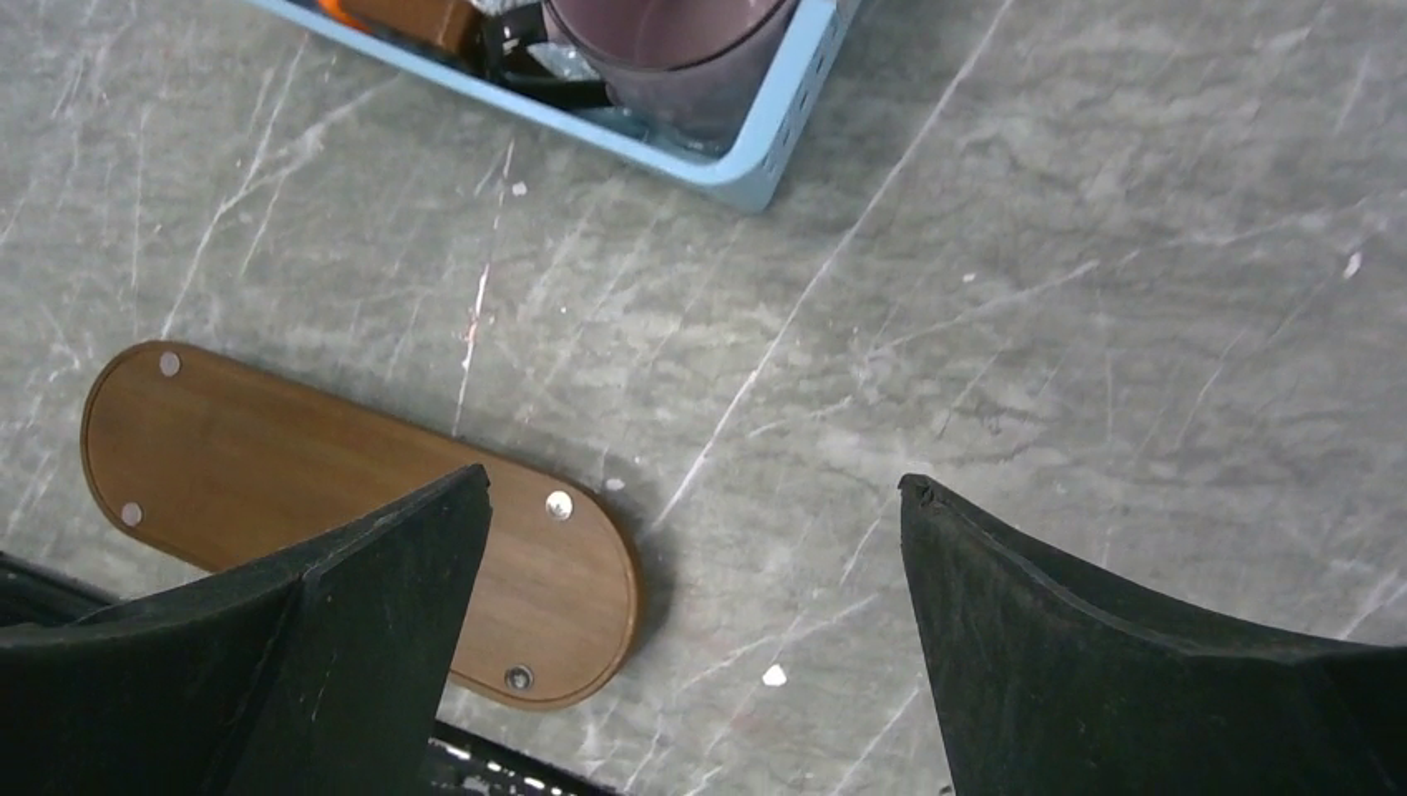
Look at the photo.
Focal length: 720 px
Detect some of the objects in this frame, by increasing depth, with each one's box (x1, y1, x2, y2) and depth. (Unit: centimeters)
- dark purple mug: [483, 0, 798, 149], 22.1 cm
- blue plastic bin: [246, 0, 858, 212], 24.1 cm
- brown wooden board: [81, 342, 642, 710], 34.4 cm

